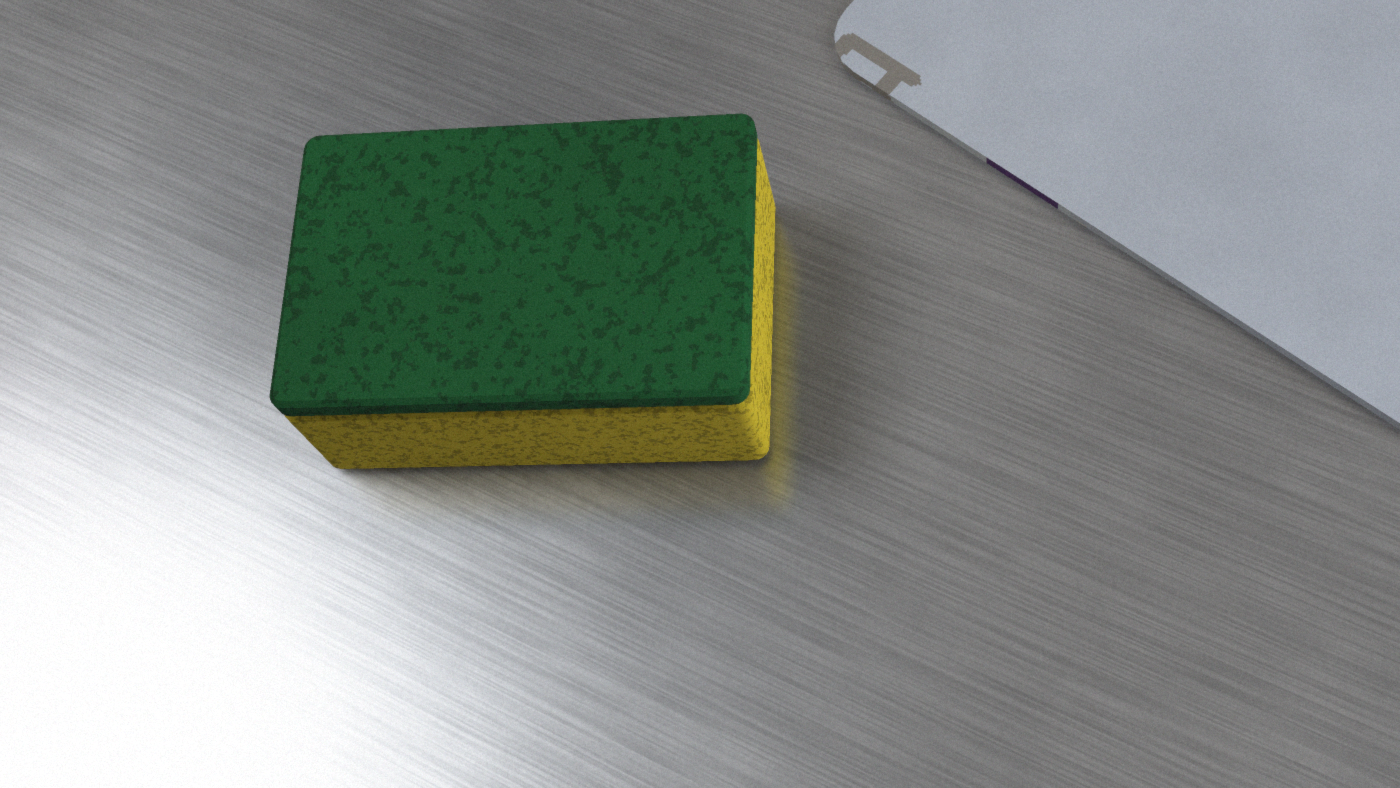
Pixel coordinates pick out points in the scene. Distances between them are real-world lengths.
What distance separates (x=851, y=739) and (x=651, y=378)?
75 millimetres

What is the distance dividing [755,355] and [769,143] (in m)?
0.065

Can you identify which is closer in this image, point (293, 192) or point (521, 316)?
point (521, 316)

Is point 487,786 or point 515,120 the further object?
point 515,120

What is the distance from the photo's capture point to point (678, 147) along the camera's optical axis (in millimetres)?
345

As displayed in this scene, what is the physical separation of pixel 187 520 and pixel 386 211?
7.8 centimetres

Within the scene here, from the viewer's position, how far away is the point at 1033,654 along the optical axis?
0.332 metres

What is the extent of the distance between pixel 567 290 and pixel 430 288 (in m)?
0.026

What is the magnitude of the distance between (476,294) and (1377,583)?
0.172 metres

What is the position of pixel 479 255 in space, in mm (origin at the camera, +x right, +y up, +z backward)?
(-41, 26, -343)

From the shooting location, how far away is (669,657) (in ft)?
1.125

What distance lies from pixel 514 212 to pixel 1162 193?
12.8 centimetres

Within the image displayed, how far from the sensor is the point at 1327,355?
1.124 feet

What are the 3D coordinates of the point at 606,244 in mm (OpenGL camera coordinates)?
(-17, 28, -339)

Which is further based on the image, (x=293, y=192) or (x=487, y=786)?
(x=293, y=192)

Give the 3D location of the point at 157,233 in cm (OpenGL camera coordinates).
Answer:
(-11.9, 3.5, -39.9)

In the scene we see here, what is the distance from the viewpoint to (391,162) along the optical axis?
354 mm

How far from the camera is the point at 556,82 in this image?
15.64 inches

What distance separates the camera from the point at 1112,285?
358 millimetres

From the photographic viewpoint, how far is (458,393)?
0.332 metres

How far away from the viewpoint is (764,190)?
35.7cm
